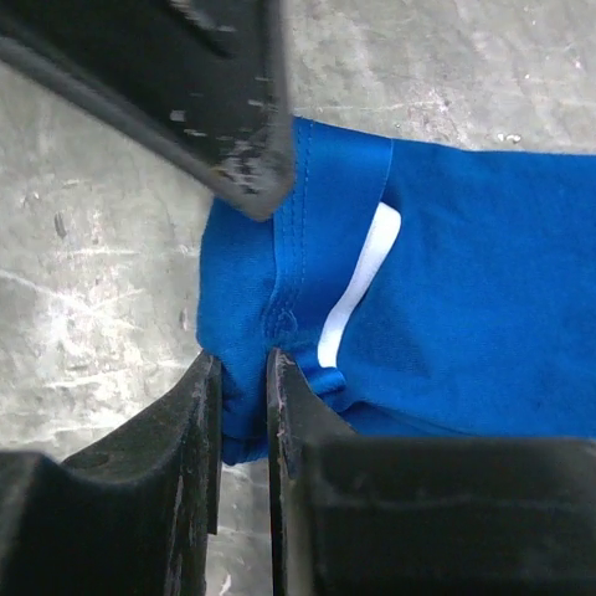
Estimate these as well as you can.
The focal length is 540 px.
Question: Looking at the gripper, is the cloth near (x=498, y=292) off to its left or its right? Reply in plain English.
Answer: To grasp the cloth near (x=498, y=292), the jaws have to slide right.

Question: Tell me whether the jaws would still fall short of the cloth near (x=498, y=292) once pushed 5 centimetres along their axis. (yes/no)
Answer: No

